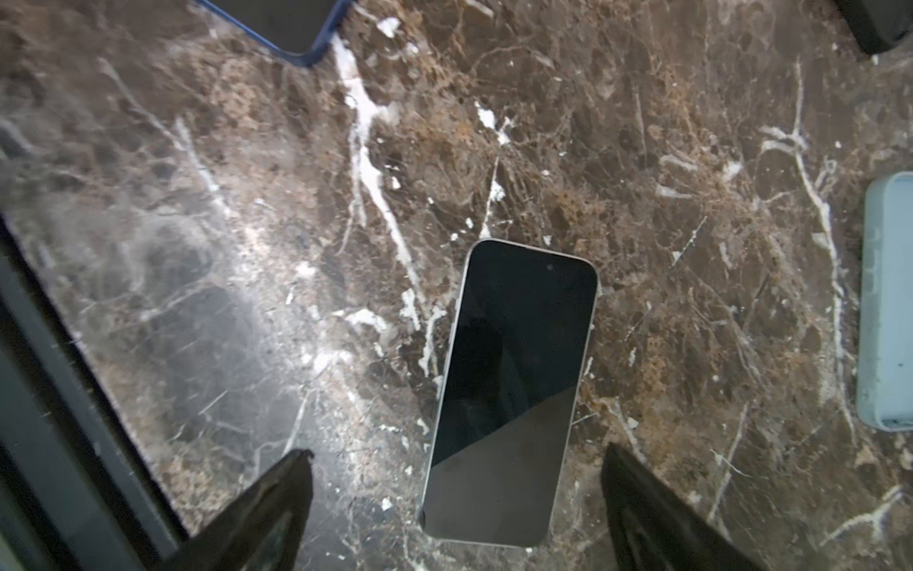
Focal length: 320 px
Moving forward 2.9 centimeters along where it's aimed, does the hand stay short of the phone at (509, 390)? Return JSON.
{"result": true}
